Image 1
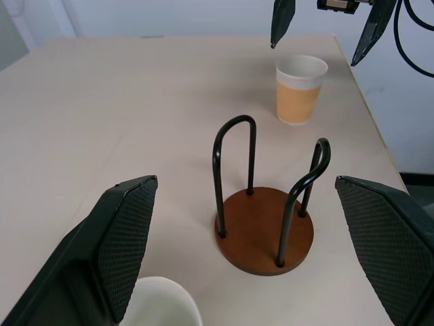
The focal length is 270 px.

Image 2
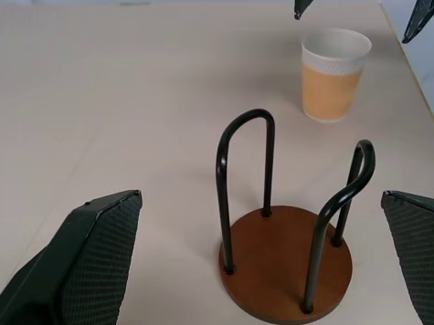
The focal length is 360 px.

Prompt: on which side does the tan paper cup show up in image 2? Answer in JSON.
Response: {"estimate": "right"}

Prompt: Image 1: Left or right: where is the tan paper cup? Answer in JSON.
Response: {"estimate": "right"}

